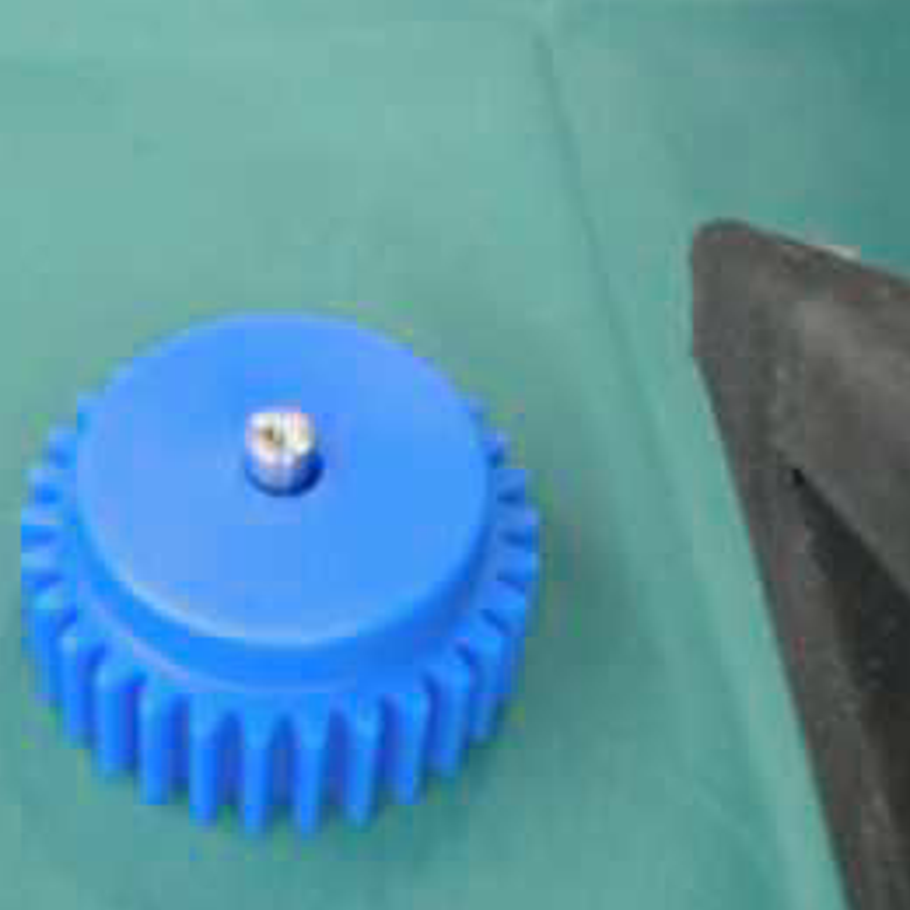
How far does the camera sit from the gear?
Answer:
Somewhere near 0.375 m.
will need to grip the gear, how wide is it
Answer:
It measures about 0.086 m.
